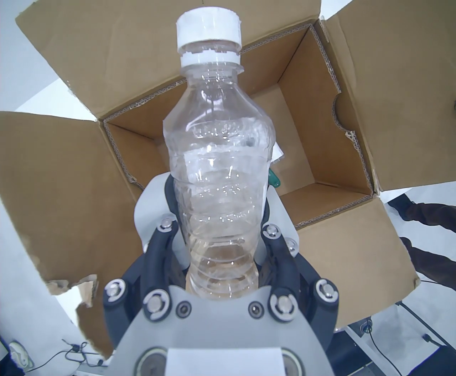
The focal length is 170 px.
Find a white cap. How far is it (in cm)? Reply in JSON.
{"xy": [206, 22], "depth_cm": 7.4}
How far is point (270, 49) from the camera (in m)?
0.21
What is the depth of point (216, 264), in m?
0.11
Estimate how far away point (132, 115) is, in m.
0.21
